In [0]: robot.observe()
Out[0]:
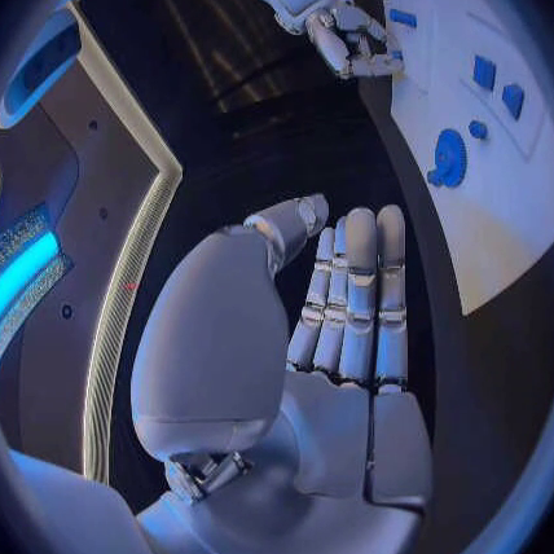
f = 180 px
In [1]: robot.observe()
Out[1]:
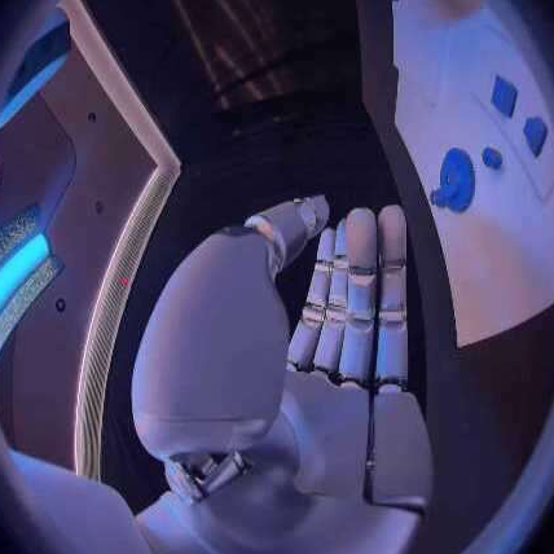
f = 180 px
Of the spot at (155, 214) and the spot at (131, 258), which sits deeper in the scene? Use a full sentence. Of the spot at (155, 214) and the spot at (131, 258), the more distant from the viewpoint is the spot at (155, 214).
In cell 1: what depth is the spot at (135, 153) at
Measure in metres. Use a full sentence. The spot at (135, 153) sits 1.012 meters from the camera.
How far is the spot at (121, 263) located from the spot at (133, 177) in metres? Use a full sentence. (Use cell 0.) The spot at (133, 177) lies at a distance from the spot at (121, 263) of about 0.570 meters.
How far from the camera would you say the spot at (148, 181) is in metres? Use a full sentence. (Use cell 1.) In camera coordinates, the spot at (148, 181) has a depth of 1.161 meters.
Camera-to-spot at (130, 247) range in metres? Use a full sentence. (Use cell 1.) From where the picture was taken, the spot at (130, 247) is about 0.985 meters away.
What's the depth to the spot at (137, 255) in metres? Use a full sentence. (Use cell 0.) Relative to the camera, the spot at (137, 255) sits at a depth of 1.029 meters.
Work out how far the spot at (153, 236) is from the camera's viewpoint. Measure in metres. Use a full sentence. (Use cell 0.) The camera sees the spot at (153, 236) at a depth of 1.137 meters.
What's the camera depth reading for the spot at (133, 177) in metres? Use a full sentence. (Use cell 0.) The z-distance from the camera to the spot at (133, 177) is 1.049 meters.
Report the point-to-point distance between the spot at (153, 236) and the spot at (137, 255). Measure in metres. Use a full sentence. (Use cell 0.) A straight line from the spot at (153, 236) to the spot at (137, 255) would be 0.175 meters long.
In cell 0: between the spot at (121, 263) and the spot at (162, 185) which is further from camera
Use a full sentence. Between the spot at (121, 263) and the spot at (162, 185), the one lying at greater depth is the spot at (162, 185).
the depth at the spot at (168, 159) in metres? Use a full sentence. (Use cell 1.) From the lens, the spot at (168, 159) is about 1.272 meters away.
